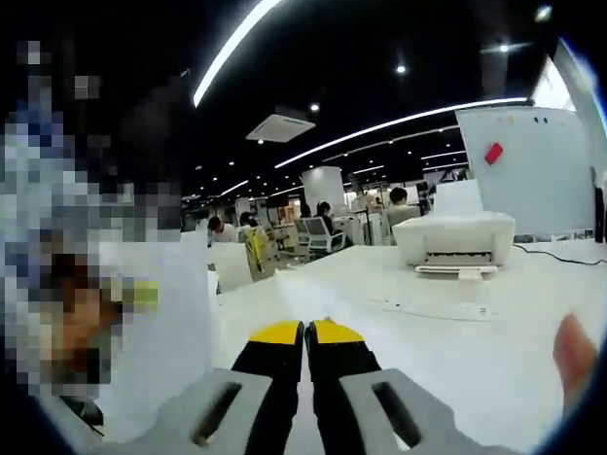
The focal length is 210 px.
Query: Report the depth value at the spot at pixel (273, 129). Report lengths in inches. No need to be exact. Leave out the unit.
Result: 127
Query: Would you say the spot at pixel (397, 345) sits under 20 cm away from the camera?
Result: No
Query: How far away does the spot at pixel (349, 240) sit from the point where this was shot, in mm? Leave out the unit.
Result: 3577
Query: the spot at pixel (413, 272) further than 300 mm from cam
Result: Yes
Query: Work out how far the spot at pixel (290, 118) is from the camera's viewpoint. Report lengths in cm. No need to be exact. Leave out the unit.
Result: 293
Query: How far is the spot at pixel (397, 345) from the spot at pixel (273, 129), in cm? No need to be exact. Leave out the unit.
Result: 357
